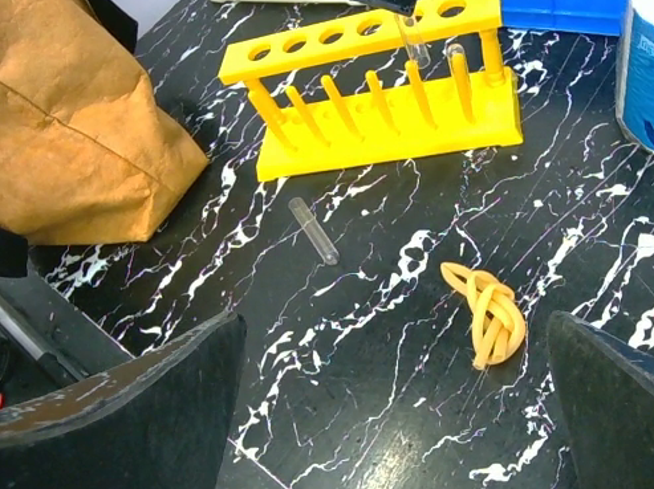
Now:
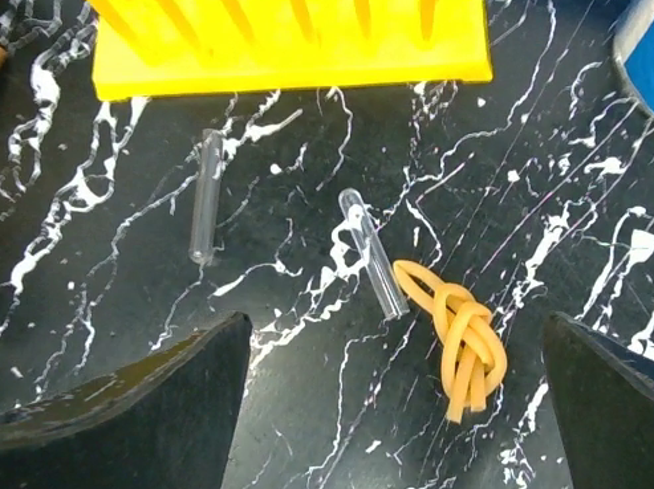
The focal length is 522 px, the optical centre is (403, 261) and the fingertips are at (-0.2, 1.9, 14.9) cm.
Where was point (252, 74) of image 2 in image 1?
[354, 155]
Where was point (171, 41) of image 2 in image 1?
[306, 140]
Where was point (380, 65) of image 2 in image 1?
[439, 141]
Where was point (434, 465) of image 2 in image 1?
[468, 418]
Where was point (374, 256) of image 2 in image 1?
[429, 264]
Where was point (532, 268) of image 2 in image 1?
[553, 266]
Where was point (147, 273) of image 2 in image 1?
[272, 283]
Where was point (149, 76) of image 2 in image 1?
[290, 161]
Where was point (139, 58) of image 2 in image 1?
[286, 152]
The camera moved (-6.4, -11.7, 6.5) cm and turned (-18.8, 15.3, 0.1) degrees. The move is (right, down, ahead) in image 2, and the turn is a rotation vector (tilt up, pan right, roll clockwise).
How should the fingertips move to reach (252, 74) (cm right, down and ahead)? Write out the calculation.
In image 1: (354, 155)
Lens distortion: small
Corrected for the turn = (354, 155) rotated by (18.8, -15.3, -0.1) degrees = (186, -60)
Disparity in y = -60 − 74 = -134 px
Pixels from centre = -60 − 261 = -321 px
Depth = (focal length × move down − pixels from centre × move ahead) ÷ disparity = (522 × (-11.7) − (-321) × 6.5) ÷ (-134) = (-6107.4 − (-2086.5)) ÷ (-134) = -4020.9 ÷ (-134) = 30.0 cm
Right of the camera = (x − centre x) × depth ÷ focal length = (252 − 403) × 30.0 ÷ 522 = -8.7 cm
Down from the camera = (y − centre y) × depth ÷ focal length = (74 − 261) × 30.0 ÷ 522 = -10.7 cm
From the fingertips = (right, down, depth) − fingertips = (-8.7, -10.7, 30.0) − (-0.2, 1.9, 14.9) = (-8.5, -12.6, 15.1) cm
Between the fingers? no
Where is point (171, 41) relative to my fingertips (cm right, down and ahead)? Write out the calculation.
In image 1: (306, 140)
Lens distortion: small
Corrected for the turn = (306, 140) rotated by (18.8, -15.3, -0.1) degrees = (119, -89)
Disparity in y = -89 − 41 = -130 px
Pixels from centre = -89 − 261 = -350 px
Depth = (focal length × move down − pixels from centre × move ahead) ÷ disparity = (522 × (-11.7) − (-350) × 6.5) ÷ (-130) = (-6107.4 − (-2275)) ÷ (-130) = -3832.4 ÷ (-130) = 29.5 cm
Right of the camera ≈ -13.3 cm
Down from the camera ≈ -12.6 cm
From the fingertips = (right, down, depth) − fingertips = (-13.3, -12.6, 29.5) − (-0.2, 1.9, 14.9) = (-13.1, -14.5, 14.6) cm
Between the fingers? no
